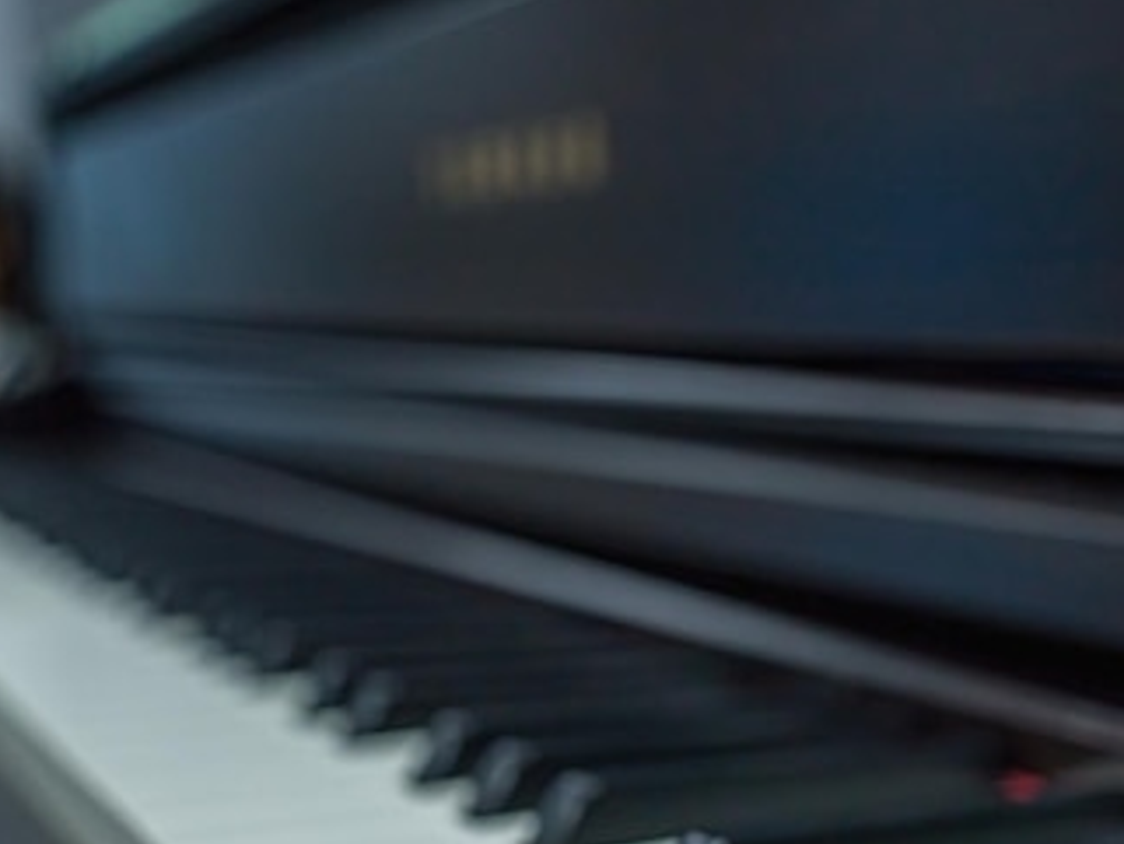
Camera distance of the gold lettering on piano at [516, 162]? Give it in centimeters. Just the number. 76.1
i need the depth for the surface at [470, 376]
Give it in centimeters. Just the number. 82.8
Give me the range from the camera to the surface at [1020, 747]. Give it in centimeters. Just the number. 55.5
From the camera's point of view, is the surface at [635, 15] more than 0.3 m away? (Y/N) Y
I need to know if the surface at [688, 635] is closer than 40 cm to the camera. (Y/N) N
